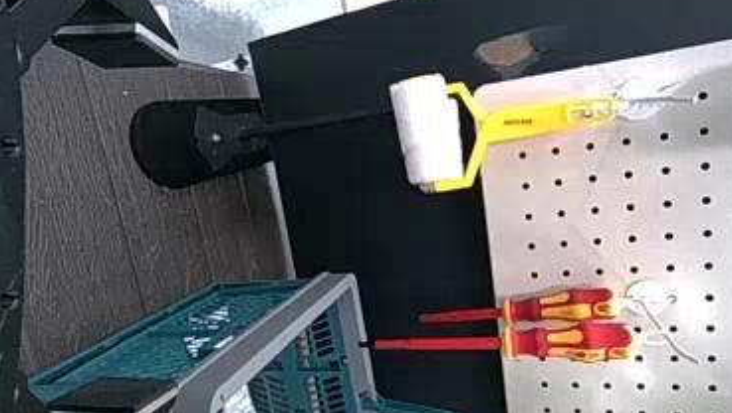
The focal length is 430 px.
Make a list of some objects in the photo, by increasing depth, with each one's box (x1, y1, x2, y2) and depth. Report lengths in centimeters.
- yellow paint roller: [391, 73, 694, 193]; 32.7 cm
- red yellow screwdriver: [373, 322, 637, 363]; 33.1 cm
- clear plastic hook: [613, 79, 696, 121]; 35.8 cm
- red yellow screwdriver: [421, 288, 623, 326]; 37.6 cm
- clear plastic hook: [625, 280, 700, 365]; 38.7 cm

